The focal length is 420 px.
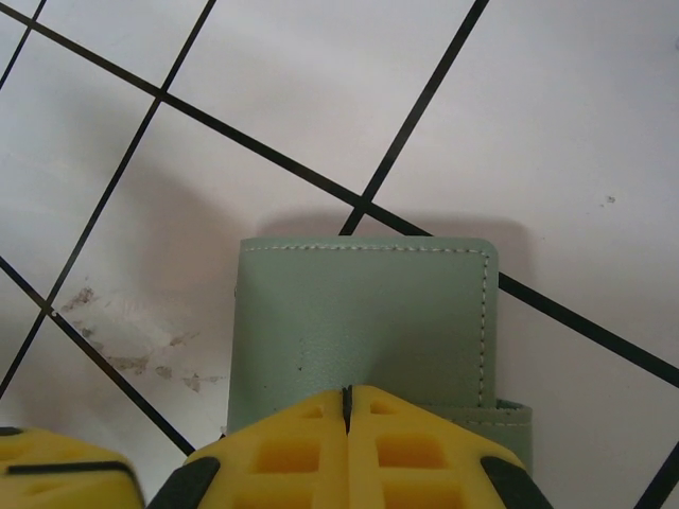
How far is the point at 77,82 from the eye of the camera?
0.607ft

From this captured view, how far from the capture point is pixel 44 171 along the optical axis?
18.5 centimetres

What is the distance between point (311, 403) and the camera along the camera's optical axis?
0.269ft

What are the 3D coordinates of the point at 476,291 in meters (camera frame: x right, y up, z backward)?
(0.033, -0.008, -0.100)

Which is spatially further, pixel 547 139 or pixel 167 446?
pixel 167 446

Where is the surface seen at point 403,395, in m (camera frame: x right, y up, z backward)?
(0.015, -0.032, -0.099)

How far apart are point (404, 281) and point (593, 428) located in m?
0.06

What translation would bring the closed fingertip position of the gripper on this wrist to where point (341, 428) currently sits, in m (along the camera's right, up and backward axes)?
(-0.002, 0.005, 0.021)

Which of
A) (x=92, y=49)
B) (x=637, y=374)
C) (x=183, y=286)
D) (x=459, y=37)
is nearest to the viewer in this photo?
(x=637, y=374)

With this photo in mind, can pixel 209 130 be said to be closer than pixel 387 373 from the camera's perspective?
No

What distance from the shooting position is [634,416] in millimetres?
99

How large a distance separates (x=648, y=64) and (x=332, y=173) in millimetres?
90

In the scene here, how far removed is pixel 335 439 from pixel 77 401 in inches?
5.43

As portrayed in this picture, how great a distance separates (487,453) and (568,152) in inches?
3.35

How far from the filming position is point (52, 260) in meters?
0.17

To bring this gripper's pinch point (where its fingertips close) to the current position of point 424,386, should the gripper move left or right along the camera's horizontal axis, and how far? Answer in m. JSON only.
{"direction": "right", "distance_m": 0.018}

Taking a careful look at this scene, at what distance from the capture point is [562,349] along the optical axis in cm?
10.6

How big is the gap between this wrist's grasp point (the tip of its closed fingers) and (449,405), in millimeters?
24

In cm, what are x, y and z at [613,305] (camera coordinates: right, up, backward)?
(6.8, -1.2, -10.3)

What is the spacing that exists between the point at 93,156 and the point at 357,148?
0.12 meters

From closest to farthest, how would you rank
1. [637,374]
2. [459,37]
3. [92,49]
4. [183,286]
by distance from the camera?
1. [637,374]
2. [459,37]
3. [183,286]
4. [92,49]

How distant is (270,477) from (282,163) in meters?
0.10

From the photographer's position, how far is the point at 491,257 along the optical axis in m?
0.10

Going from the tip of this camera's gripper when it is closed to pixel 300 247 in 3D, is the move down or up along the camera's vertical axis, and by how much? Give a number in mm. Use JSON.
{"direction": "up", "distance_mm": 37}

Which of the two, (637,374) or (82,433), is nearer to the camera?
(637,374)

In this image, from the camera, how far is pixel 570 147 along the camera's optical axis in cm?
11.2

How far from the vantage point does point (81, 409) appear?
0.16 metres
